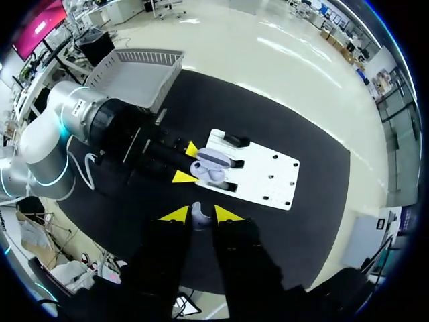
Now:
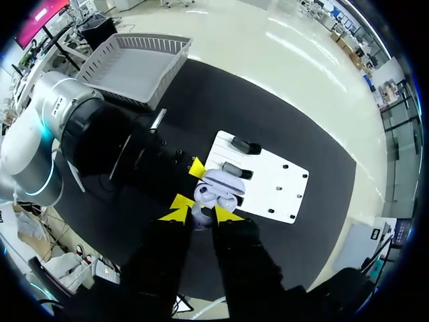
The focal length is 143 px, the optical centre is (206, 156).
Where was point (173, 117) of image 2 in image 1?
[171, 120]
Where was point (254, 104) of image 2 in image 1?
[242, 105]
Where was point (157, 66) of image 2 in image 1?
[156, 77]
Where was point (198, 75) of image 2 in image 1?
[191, 83]
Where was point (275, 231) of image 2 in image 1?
[272, 218]
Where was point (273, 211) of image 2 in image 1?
[267, 198]
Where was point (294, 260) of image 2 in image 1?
[296, 249]
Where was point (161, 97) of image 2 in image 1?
[161, 103]
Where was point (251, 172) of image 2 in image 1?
[243, 161]
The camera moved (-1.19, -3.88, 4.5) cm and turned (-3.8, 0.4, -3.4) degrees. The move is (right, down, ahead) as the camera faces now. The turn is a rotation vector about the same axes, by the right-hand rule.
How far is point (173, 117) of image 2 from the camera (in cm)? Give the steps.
Same point in image 1: (171, 120)
Lens distortion: small
With the camera's turn undone = (171, 120) rotated by (3.8, -0.4, 3.4) degrees = (172, 108)
Parallax in y = 108 - 117 = -9 px, too small to triangulate
Depth by eye ~ 32.9 cm
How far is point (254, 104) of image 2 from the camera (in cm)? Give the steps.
Same point in image 1: (242, 105)
Lens distortion: too large to triangulate
Depth by eye ~ 35.2 cm
